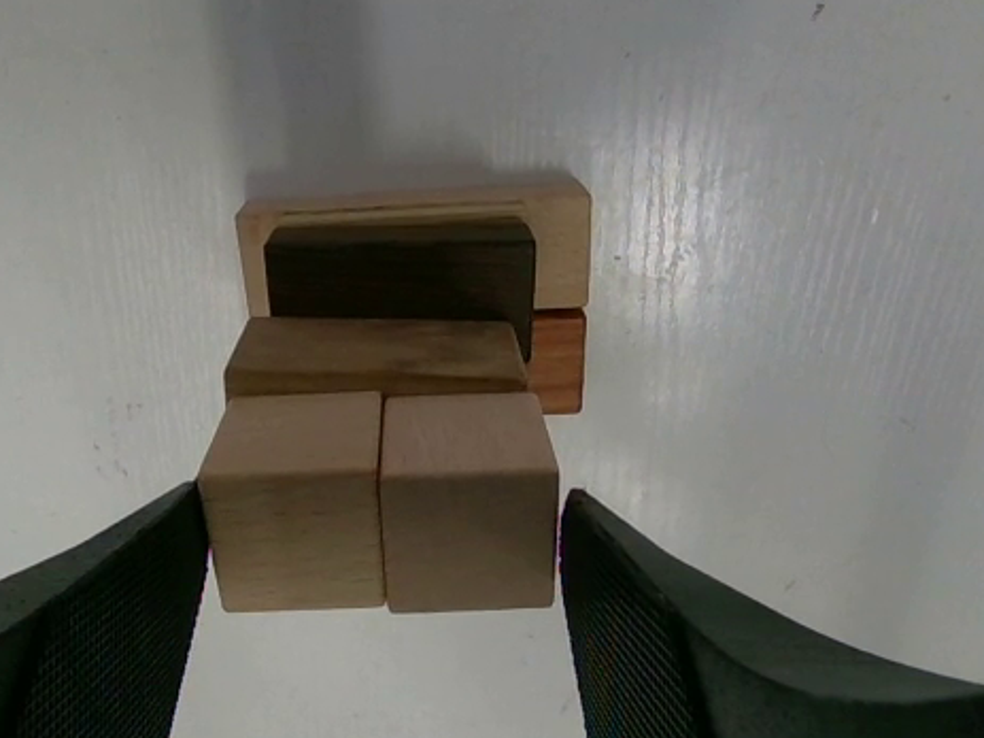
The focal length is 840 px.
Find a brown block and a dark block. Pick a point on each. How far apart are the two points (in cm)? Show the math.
Brown block: at (372, 354), depth ≈ 16.6 cm
Dark block: at (400, 279), depth ≈ 18.3 cm
Difference in the image plane ≈ 1.8 cm
Depth difference = 18.3 - 16.6 = 1.7 cm
Distance = √(difference in the image plane² + depth difference²) = √(1.8² + 1.7²) = 2.5 cm
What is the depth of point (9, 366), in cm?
24.0
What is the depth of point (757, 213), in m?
0.219
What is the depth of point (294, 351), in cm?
16.7
